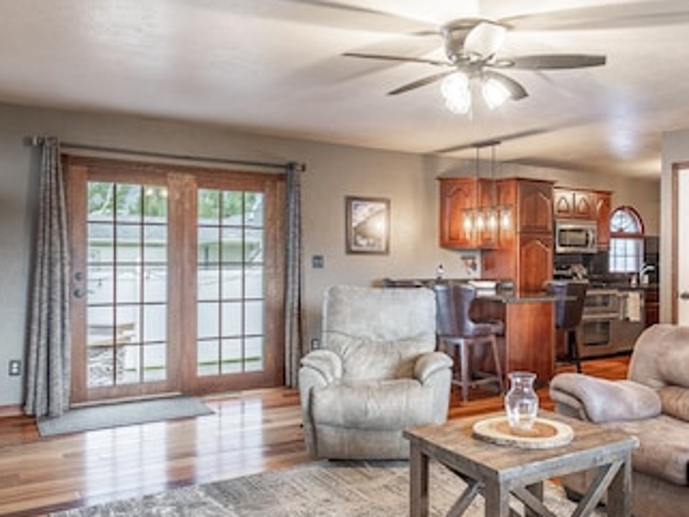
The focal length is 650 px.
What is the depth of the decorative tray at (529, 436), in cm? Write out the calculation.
Endpoints: (471, 429), (574, 436)
True span ≈ 36.9 cm
Span in the image = sqrt((574 - 471)^2 + (436 - 429)^2) = 103 px
Distance = focal length * true span / span in the image = 650 * 36.9 / 103 = 232.9 cm
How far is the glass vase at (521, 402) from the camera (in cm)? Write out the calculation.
Endpoints: (521, 371), (521, 431)
True span ≈ 22.4 cm
Span in the image = 431 - 371 = 60 px
Distance = focal length * true span / span in the image = 650 * 22.4 / 60 = 242.7 cm
